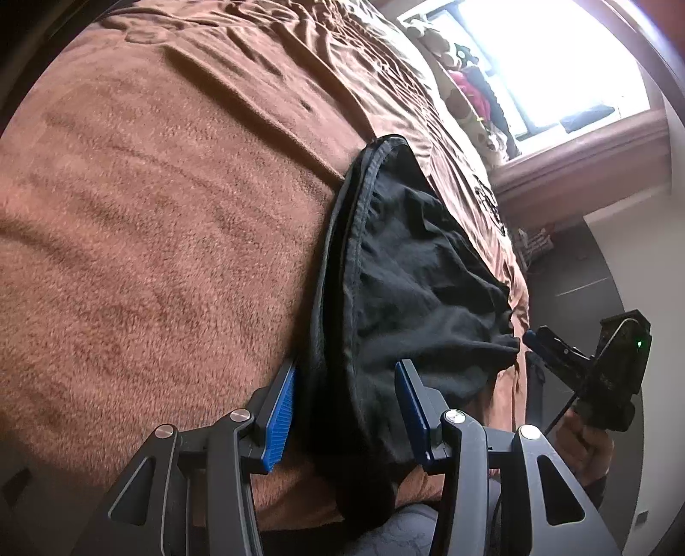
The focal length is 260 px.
Prompt: the depth at the surface at (537, 122)? (Unit: mm) Roughly is fine. Format: JSON
Response: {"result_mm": 1566}

Prompt: is the camera less than 40 mm away from the surface at (190, 310)
Format: JSON
Response: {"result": false}

Prompt: How much more remote from the camera is the surface at (551, 255) than the surface at (353, 226)? (Unit: mm) Roughly is fine. Format: JSON
Response: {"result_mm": 1451}

Prompt: From this vantage point, how far off is the surface at (543, 215)? (Unit: mm) Roughly is fine. Format: JSON
Response: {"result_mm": 1497}

Prompt: From where the camera sits, does the surface at (400, 349) lie nearer than the surface at (243, 348)? Format: JSON
Response: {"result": false}

Prompt: If you measured straight from the surface at (537, 122) to the surface at (190, 310) with a ruler, what would you get? (Unit: mm) Roughly is fine. Format: JSON
Response: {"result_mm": 2913}

